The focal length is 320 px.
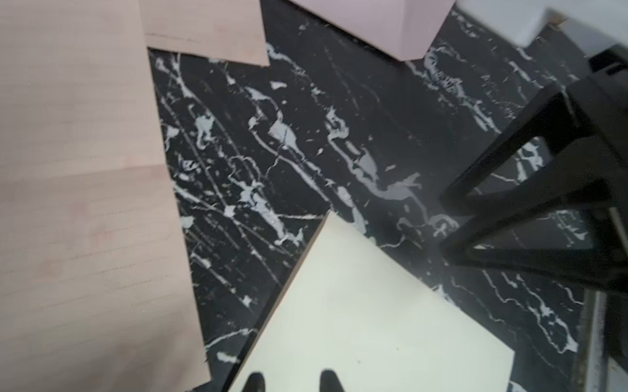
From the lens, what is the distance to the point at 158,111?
6.81 inches

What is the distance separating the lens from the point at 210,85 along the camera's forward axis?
7.55 inches

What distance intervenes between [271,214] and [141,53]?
4.00 inches

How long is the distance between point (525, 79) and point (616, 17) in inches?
11.69

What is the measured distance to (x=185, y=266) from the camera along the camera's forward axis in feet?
0.479

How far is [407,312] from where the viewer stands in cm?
19.4

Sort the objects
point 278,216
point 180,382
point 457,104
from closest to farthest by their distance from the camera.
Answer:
point 180,382
point 278,216
point 457,104

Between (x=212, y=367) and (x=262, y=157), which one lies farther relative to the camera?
(x=262, y=157)

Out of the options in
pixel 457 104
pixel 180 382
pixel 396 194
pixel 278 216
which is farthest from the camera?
pixel 457 104

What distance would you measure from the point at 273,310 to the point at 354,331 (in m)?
0.048

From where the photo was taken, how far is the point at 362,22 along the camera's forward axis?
27.2 centimetres

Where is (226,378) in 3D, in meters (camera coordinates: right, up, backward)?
(-0.040, -0.077, -0.142)

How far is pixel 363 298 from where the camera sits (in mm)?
184

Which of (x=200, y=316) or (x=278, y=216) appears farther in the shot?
(x=278, y=216)

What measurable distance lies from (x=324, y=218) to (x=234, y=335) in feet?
0.258

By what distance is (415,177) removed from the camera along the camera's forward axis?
23.6cm

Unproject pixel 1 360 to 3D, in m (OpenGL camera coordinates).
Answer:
(-0.117, -0.058, -0.112)

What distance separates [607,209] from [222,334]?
16.3 cm

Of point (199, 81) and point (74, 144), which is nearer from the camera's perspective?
point (74, 144)

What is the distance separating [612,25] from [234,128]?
0.160 m

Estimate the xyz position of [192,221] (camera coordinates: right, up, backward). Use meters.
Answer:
(-0.062, -0.012, -0.160)

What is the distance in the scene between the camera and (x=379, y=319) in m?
0.184

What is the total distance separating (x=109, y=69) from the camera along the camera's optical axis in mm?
152
